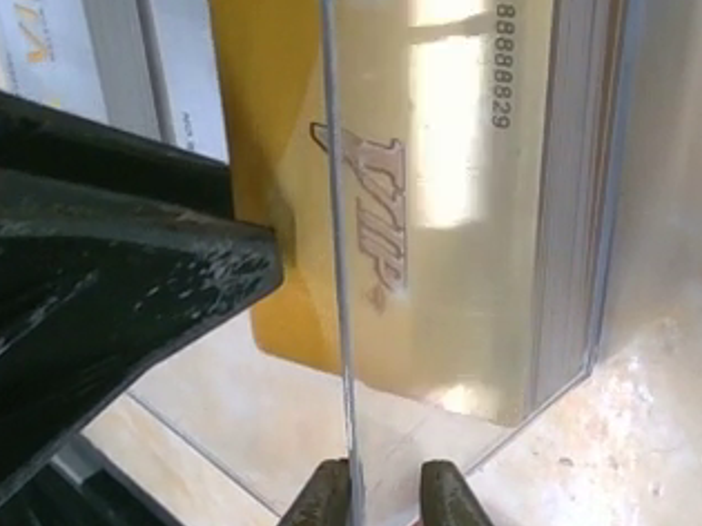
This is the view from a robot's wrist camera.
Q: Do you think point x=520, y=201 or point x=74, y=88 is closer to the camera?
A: Point x=520, y=201.
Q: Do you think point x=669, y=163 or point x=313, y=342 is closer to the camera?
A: Point x=669, y=163.
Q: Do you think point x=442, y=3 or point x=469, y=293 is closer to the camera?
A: Point x=442, y=3.
